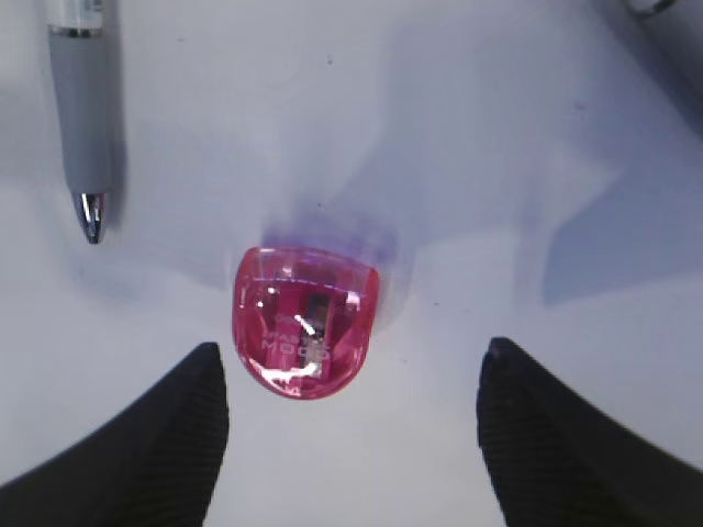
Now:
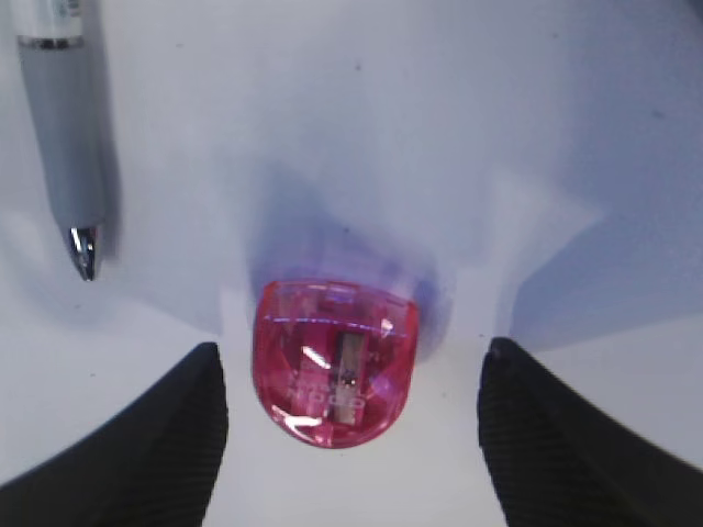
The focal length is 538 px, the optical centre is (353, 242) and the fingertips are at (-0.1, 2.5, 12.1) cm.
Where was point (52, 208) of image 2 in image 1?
[66, 175]
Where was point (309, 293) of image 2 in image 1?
[284, 257]
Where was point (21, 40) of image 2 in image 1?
[51, 28]
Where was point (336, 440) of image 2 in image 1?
[305, 391]
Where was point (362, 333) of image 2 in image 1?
[330, 293]
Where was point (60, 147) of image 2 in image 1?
[77, 122]
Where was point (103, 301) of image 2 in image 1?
[106, 266]
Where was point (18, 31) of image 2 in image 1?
[49, 21]
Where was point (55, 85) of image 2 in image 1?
[77, 68]
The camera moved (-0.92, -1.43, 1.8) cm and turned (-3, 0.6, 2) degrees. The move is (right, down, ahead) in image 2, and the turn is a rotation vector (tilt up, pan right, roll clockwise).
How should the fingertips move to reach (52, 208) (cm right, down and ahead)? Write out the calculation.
Same point in image 1: (66, 175)
Lens distortion: small
With the camera's turn undone = (66, 175) rotated by (3, -0.6, -2) degrees = (54, 156)
Disparity in y = 156 - 208 = -52 px
Pixels from centre = 156 - 242 = -86 px
Depth = (focal length × move down - pixels from centre × move ahead) / disparity = (538 × (-1.43) - (-86) × 1.8) / (-52) = (-769.34 - (-154.8)) / (-52) = -614.54 / (-52) = 11.8 cm
Right of the camera = (x - centre x) × depth / focal length = (52 - 353) × 11.8 / 538 = -6.6 cm
Down from the camera = (y - centre y) × depth / focal length = (208 - 242) × 11.8 / 538 = -0.7 cm
From the fingertips = (right, down, depth) - fingertips = (-6.6, -0.7, 11.8) - (-0.1, 2.5, 12.1) = (-6.5, -3.2, -0.3) cm
Would the fingertips close on that exact spot? no
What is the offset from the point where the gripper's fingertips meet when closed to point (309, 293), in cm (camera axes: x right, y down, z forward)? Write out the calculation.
Same point in image 1: (284, 257)
Lens distortion: small
With the camera's turn undone = (284, 257) rotated by (3, -0.6, -2) degrees = (278, 231)
Disparity in y = 231 - 293 = -62 px
Pixels from centre = 231 - 242 = -11 px
Depth = (focal length × move down - pixels from centre × move ahead) / disparity = (538 × (-1.43) - (-11) × 1.8) / (-62) = (-769.34 - (-19.8)) / (-62) = -749.54 / (-62) = 12.1 cm
Right of the camera = (x - centre x) × depth / focal length = (309 - 353) × 12.1 / 538 = -1.0 cm
Down from the camera = (y - centre y) × depth / focal length = (293 - 242) × 12.1 / 538 = 1.1 cm
From the fingertips = (right, down, depth) - fingertips = (-1.0, 1.1, 12.1) - (-0.1, 2.5, 12.1) = (-0.9, -1.4, 0.0) cm
Would the fingertips close on that exact spot? maybe
